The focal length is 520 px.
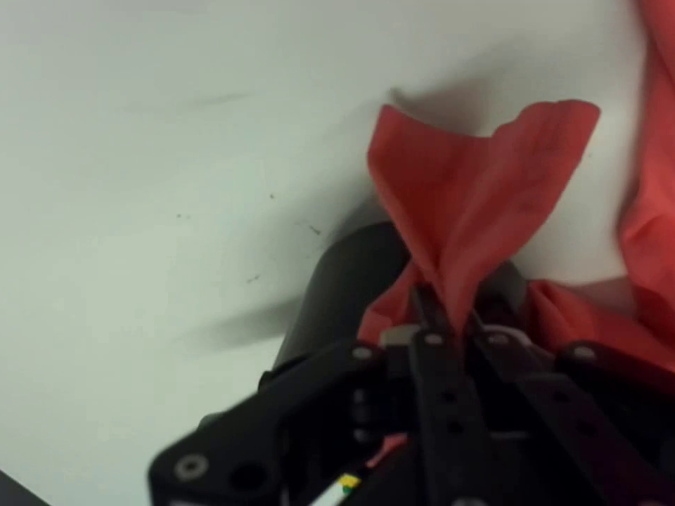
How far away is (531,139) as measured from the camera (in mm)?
153

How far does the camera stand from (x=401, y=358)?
128mm

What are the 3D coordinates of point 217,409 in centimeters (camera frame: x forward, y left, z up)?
(40.7, 9.5, -12.4)

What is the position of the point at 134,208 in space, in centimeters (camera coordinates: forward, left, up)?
(28.8, 11.3, 2.5)

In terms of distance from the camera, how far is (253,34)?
21.0 cm

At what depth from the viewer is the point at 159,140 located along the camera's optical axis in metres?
0.255

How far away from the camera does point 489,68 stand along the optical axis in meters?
0.198

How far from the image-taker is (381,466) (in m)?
0.090

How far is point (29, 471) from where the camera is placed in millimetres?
579

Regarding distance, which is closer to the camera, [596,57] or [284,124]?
[596,57]

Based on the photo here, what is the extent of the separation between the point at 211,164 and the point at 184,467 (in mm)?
192

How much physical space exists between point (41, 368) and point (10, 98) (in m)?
0.254

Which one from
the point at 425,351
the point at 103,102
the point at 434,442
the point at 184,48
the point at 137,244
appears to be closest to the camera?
the point at 434,442

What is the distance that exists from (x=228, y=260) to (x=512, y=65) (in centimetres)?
18.1

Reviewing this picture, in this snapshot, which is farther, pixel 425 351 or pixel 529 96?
pixel 529 96

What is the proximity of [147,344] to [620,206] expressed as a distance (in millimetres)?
311

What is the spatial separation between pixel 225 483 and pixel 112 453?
486 millimetres

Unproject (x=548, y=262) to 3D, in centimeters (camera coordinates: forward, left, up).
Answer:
(24.8, -10.1, -0.5)

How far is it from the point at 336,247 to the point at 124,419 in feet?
1.017

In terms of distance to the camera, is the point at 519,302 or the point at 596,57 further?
the point at 519,302

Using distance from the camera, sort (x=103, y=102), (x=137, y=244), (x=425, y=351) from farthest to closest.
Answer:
(x=137, y=244) → (x=103, y=102) → (x=425, y=351)

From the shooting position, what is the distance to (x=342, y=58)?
0.208 metres

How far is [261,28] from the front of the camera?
20.8 centimetres
